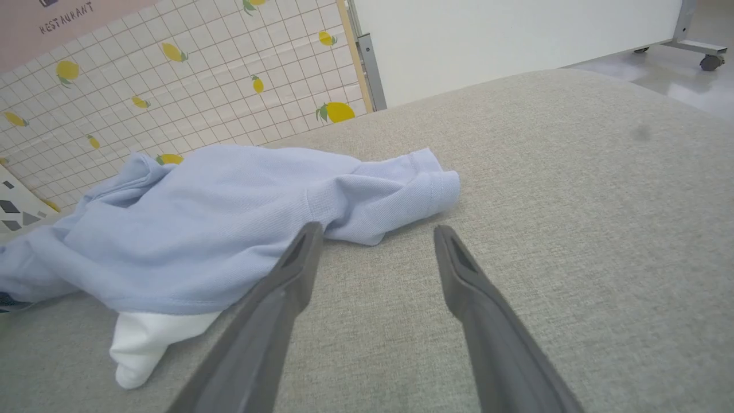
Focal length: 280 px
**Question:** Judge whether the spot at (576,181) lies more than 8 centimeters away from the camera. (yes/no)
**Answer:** Yes.

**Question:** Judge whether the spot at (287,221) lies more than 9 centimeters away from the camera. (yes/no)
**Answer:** Yes.

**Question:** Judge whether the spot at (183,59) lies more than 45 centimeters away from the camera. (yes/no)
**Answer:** Yes.

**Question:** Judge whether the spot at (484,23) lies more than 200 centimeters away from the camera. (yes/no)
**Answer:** No.

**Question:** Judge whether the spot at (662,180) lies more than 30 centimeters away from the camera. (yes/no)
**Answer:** No.

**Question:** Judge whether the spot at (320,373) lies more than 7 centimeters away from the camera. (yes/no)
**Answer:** Yes.

